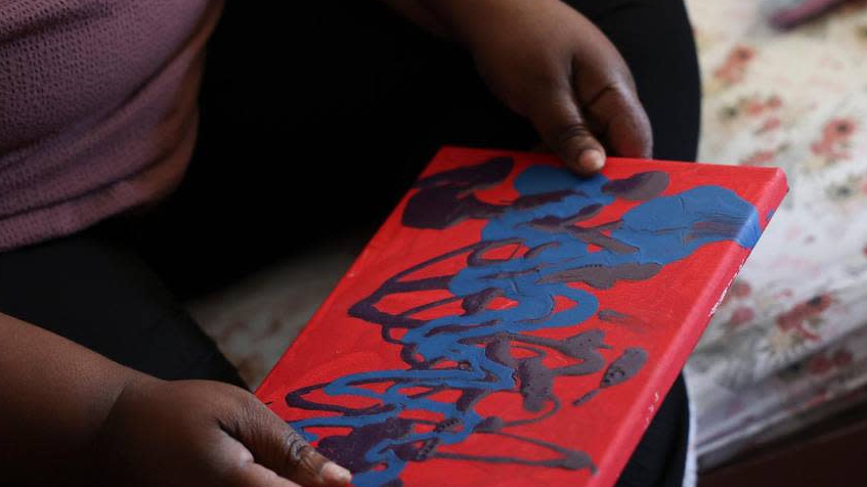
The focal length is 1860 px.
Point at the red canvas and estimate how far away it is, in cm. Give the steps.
Pixel: (514, 334)
Endpoints: (337, 460), (780, 171)
Size in the image = sqrt((780 - 337)^2 + (460 - 171)^2) = 529 px
True size ≈ 26.0 cm
Depth = focal length * true size / size in the image = 1860 * 26.0 / 529 = 91.4 cm
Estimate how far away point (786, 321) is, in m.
1.146
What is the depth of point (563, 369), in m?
0.878
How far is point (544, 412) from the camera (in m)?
0.857
